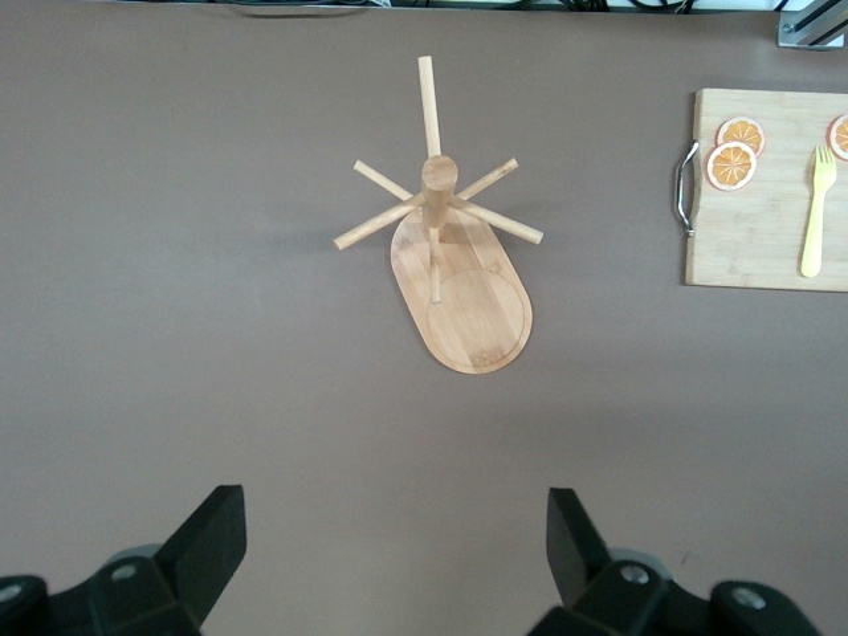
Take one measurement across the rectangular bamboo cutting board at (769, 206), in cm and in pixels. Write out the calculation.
Real size: about 23.8 cm
Edge pixels: (766, 288), (775, 92)
Apparent size = sqrt((775 - 766)^2 + (288 - 92)^2) = 196 px
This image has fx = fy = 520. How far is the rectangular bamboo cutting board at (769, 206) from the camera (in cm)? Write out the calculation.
Depth = focal length * real size / apparent size = 520 * 23.8 / 196 = 63.1 cm
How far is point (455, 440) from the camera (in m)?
0.642
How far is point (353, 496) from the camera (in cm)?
64.2
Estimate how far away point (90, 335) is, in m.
0.628
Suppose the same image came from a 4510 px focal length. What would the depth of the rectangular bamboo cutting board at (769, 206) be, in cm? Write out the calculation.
Depth = focal length * real size / apparent size = 4510 * 23.8 / 196 = 547.6 cm
